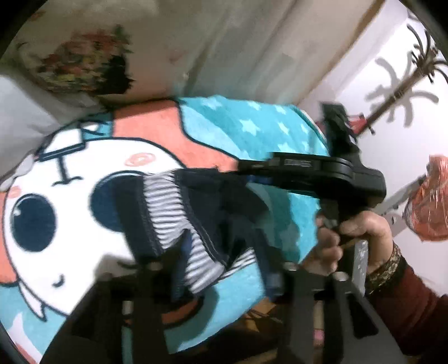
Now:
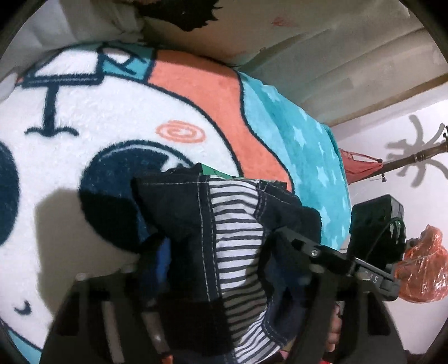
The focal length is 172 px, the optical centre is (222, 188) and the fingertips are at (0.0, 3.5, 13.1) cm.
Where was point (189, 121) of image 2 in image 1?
[143, 151]
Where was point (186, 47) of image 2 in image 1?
[131, 101]
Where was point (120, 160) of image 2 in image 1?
[108, 185]
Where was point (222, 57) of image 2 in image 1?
[160, 95]
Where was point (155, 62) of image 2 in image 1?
[113, 121]
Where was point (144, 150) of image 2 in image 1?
[120, 176]
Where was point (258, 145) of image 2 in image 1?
[201, 148]
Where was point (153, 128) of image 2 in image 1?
[122, 163]
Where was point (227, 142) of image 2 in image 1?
[172, 154]
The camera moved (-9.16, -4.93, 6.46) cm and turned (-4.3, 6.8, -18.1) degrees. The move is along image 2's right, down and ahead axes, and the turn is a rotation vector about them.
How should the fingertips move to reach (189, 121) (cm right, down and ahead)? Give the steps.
Same point in image 1: (143, 151)
Lens distortion: too large to triangulate
Estimated depth ≈ 15.7 cm
Right of the camera ≈ -3.1 cm
Down from the camera ≈ -6.5 cm
From the fingertips = (right, down, depth) − fingertips = (-3.1, -6.5, 15.7) − (0.0, 3.5, 13.1) = (-3.1, -10.0, 2.6) cm
If I closed now, would that point be between the fingertips? no
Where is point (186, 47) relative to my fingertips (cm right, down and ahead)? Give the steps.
Same point in image 1: (131, 101)
Lens distortion: too large to triangulate
Estimated depth ≈ 16.7 cm
Right of the camera ≈ -4.7 cm
Down from the camera ≈ -18.5 cm
From the fingertips = (right, down, depth) − fingertips = (-4.7, -18.5, 16.7) − (0.0, 3.5, 13.1) = (-4.7, -22.0, 3.6) cm
If I closed now, would that point be between the fingertips? no
